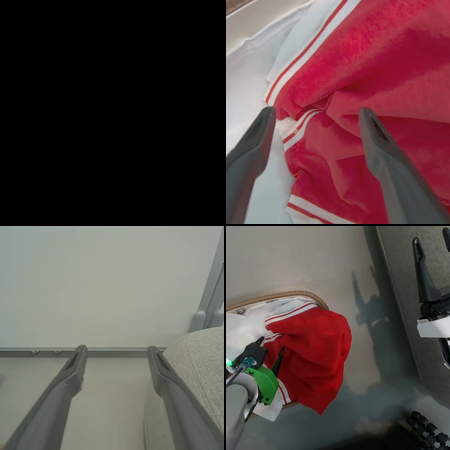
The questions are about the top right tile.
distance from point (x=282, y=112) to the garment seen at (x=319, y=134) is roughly 5.0 centimetres
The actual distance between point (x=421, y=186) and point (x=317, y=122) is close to 12.6 centimetres.
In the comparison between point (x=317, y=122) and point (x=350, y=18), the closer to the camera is point (x=350, y=18).
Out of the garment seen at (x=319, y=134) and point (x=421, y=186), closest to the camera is point (x=421, y=186).
